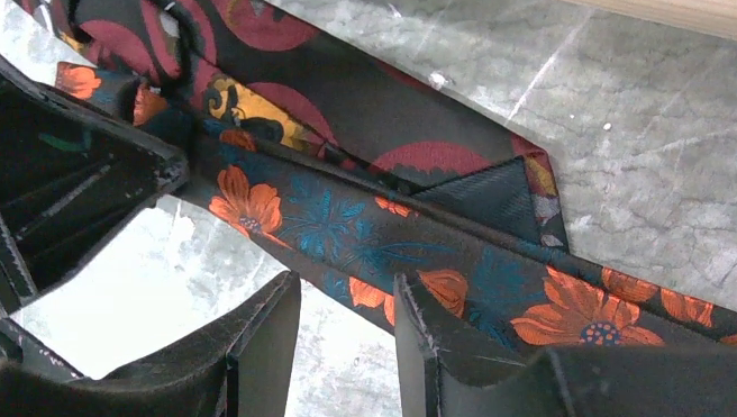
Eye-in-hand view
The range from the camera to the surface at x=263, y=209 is 19 cm.
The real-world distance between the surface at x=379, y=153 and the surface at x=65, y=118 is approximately 10 cm.
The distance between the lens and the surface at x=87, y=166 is 16 cm.
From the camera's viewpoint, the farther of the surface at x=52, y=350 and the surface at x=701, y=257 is the surface at x=52, y=350.
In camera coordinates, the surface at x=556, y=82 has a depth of 15 cm.
